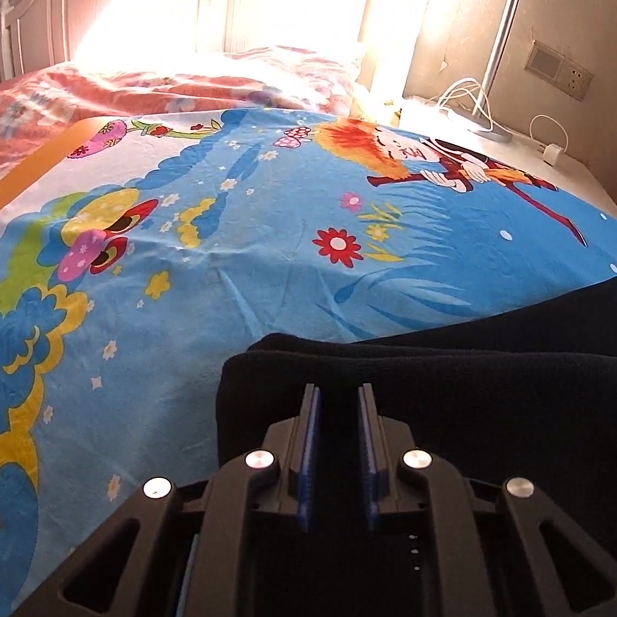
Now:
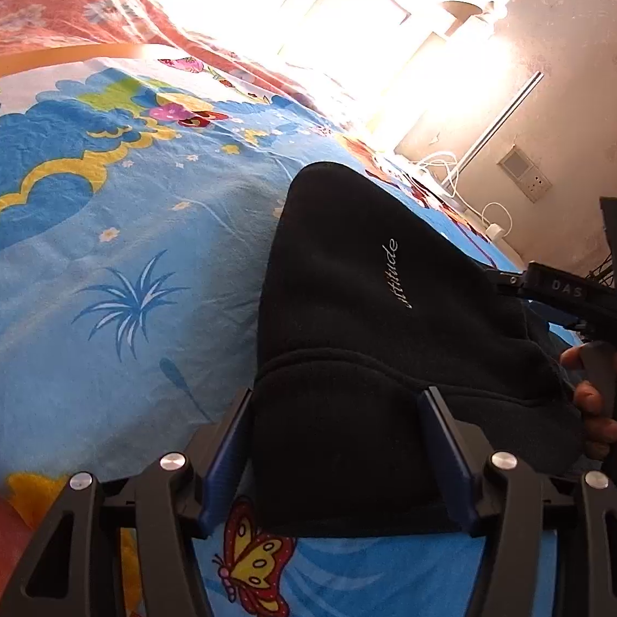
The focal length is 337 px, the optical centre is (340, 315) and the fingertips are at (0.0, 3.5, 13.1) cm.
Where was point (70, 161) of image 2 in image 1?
[3, 440]
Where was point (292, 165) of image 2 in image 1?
[245, 269]
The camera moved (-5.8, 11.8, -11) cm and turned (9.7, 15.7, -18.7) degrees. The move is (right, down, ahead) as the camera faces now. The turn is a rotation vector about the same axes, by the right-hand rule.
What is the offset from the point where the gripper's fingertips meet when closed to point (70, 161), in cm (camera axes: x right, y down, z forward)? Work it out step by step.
Match in image 1: (3, 440)
Lens distortion: too large to triangulate
Estimated depth ≈ 15.2 cm
Right of the camera ≈ -18.0 cm
Down from the camera ≈ -10.3 cm
Offset = (right, down, depth) - fingertips = (-18.0, -10.3, 15.2) - (0.0, 3.5, 13.1) = (-18.0, -13.8, 2.1) cm
Would closing now pinch that exact spot? no
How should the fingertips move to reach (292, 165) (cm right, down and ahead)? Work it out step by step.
Match in image 1: (245, 269)
Lens distortion: large, but it has little effect on this depth
With the camera's turn undone = (245, 269) rotated by (-9.7, -15.7, 18.7) degrees = (152, 277)
Parallax in x = 152 - 292 = -140 px
Pixels from centre = 152 - 340 = -188 px
Depth = (focal length * move right - pixels from centre * move ahead) / parallax = (337 * (-5.8) - (-188) * (-11)) / (-140) = (-1954.6 - 2068) / (-140) = -4022.6 / (-140) = 28.7 cm
Right of the camera ≈ -4.4 cm
Down from the camera ≈ -13.9 cm
Offset = (right, down, depth) - fingertips = (-4.4, -13.9, 28.7) - (0.0, 3.5, 13.1) = (-4.4, -17.4, 15.6) cm
Would closing now pinch that exact spot? no
